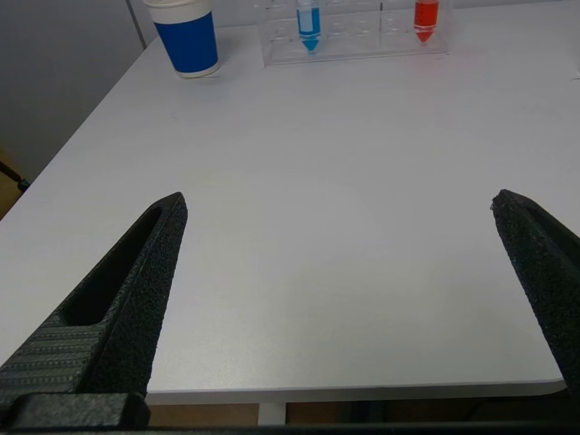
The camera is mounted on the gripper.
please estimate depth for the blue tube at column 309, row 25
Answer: Around 48.8 cm.
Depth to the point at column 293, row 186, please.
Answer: Around 34.4 cm.
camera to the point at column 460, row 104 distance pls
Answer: Around 40.6 cm.
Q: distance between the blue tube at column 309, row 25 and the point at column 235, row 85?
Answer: Around 12.0 cm.
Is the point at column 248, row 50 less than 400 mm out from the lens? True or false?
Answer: False.
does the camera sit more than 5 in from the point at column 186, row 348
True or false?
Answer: True.
